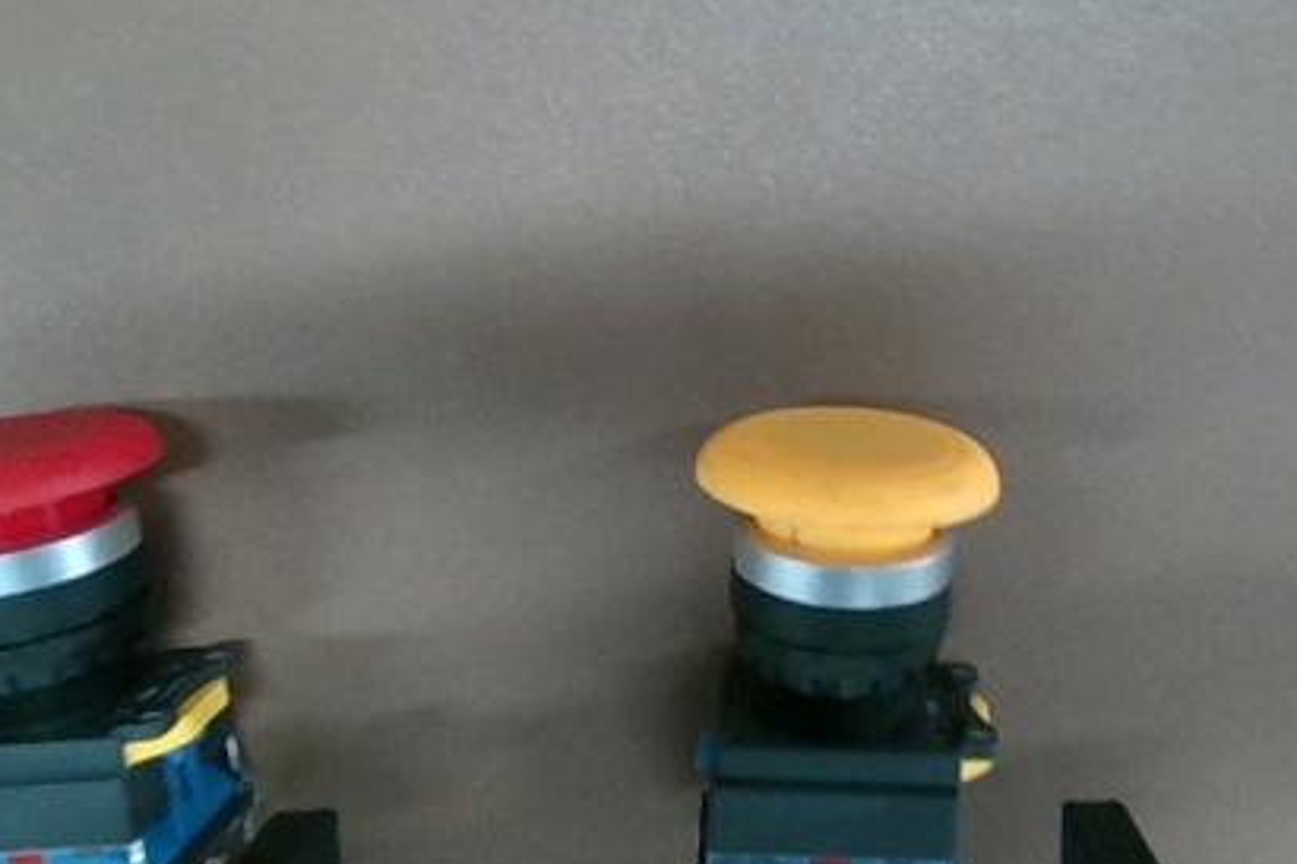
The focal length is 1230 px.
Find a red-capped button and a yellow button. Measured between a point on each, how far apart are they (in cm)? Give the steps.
Red-capped button: at (26, 479), depth ≈ 15.9 cm
Yellow button: at (843, 485), depth ≈ 15.7 cm
Gap across the image ≈ 10.6 cm
Depth gap = 15.9 − 15.7 = 0.2 cm
Distance = √(gap across the image² + depth gap²) = √(10.6² + 0.2²) = 10.6 cm
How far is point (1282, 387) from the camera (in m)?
0.176
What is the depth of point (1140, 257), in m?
0.173
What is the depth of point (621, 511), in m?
0.181
